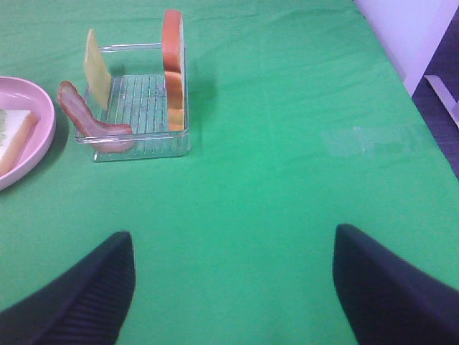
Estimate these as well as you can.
- Is the bread slice located at <173, 43> right of the gripper or left of it? Answer in a sentence.
- With respect to the fingers, the bread slice located at <173, 43> is located on the left.
- Forward gap along the gripper's pointing direction between gripper tips and the bread slice located at <173, 43> (m)? Answer in a sentence.
- In the gripper's forward direction, the gap from the tips to the bread slice located at <173, 43> measures 0.325 m.
- As viewed from the wrist camera, by how much is the bread slice located at <173, 43> above or below the gripper's line (m)? Answer in a sentence.
- The TCP, moving up or down in the tool frame to center on the bread slice located at <173, 43>, needs to go 0.050 m up.
